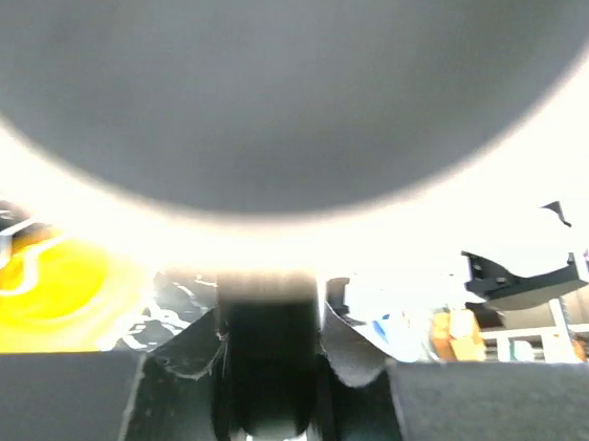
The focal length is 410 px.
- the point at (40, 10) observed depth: 6.4 cm
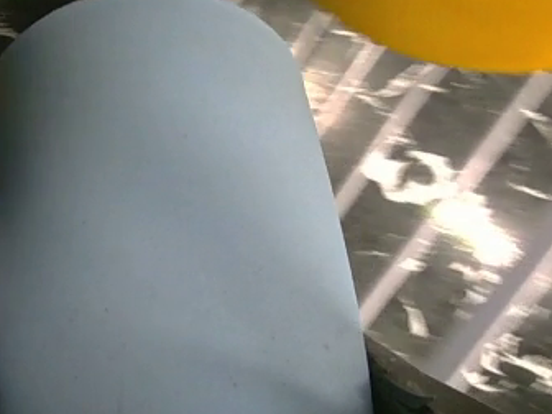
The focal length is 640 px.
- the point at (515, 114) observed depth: 28.6 cm
